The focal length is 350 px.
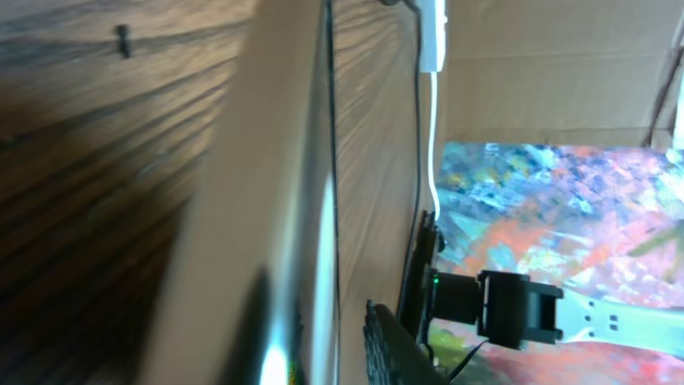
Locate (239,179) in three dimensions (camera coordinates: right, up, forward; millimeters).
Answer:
(-35, 4, 120)

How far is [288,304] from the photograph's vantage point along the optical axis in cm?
16.1

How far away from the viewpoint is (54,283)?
0.07 m

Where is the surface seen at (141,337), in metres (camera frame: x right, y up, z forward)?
(-0.050, -0.036, 0.088)

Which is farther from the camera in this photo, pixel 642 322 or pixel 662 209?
pixel 662 209

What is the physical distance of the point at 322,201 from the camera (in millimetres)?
190

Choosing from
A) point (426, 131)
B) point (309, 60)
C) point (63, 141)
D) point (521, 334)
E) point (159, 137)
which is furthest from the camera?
point (426, 131)

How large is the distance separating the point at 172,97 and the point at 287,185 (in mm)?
67

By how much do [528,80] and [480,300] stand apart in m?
0.60

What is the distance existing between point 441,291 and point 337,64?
34.7 cm

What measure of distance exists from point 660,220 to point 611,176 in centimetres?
18.7

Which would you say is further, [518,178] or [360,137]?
[518,178]

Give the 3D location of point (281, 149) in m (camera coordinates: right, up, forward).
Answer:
(-0.025, 0.018, 0.145)

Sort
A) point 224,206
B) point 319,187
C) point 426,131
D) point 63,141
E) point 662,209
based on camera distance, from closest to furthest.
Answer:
point 63,141 → point 224,206 → point 319,187 → point 426,131 → point 662,209

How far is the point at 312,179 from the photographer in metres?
0.18

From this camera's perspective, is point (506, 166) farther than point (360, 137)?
Yes

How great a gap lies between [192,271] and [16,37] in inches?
2.63

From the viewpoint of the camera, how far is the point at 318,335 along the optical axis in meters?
0.20

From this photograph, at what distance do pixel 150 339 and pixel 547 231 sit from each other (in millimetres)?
1136

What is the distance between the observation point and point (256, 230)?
0.13m

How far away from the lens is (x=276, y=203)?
144 millimetres

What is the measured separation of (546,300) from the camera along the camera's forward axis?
1.327 feet

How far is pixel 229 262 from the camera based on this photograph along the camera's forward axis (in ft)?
0.39
